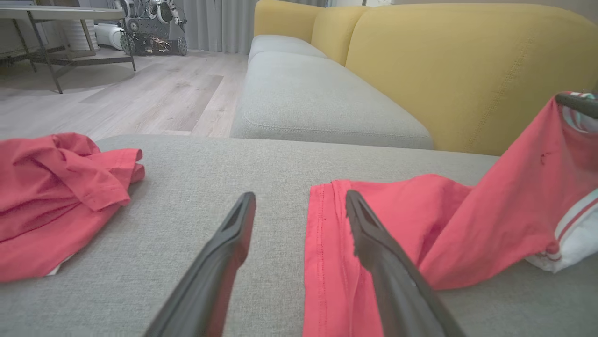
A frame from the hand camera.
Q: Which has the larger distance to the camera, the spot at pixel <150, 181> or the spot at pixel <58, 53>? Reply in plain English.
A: It would be the spot at pixel <58, 53>.
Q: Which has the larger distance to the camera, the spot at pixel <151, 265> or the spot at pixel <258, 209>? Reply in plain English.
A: It would be the spot at pixel <258, 209>.
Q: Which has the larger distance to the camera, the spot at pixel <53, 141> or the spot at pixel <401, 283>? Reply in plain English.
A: It would be the spot at pixel <53, 141>.
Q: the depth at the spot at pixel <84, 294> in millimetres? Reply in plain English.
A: 159 millimetres from the camera.
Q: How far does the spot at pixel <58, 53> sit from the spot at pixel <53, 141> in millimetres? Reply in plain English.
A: Roughly 3000 millimetres in a straight line.
